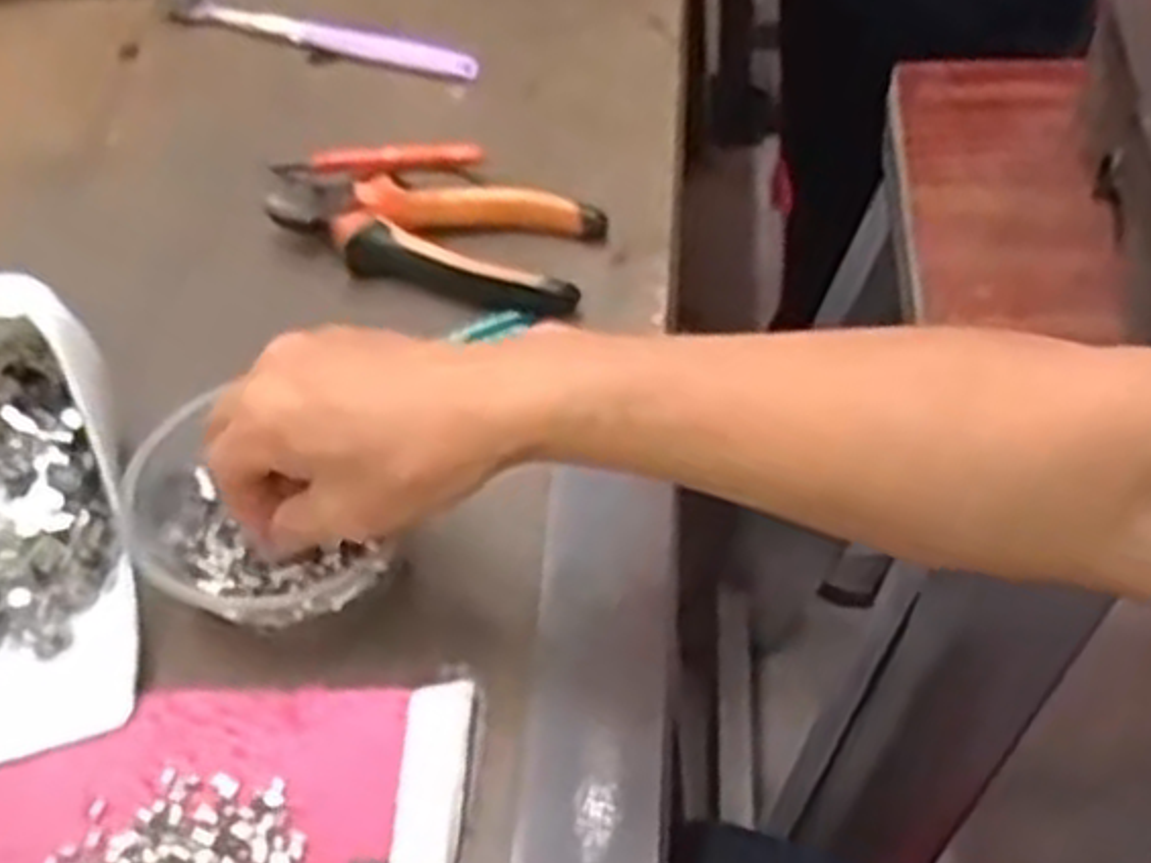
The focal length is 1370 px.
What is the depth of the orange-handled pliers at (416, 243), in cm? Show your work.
Edges: (279, 227), (567, 281)
True size parallel to the image plane ≈ 13.3 cm
Apparent size = √((567 - 279)² + (281 - 227)²) = 293 px
Distance = focal length × true size / apparent size = 1370 × 13.3 / 293 = 62.2 cm
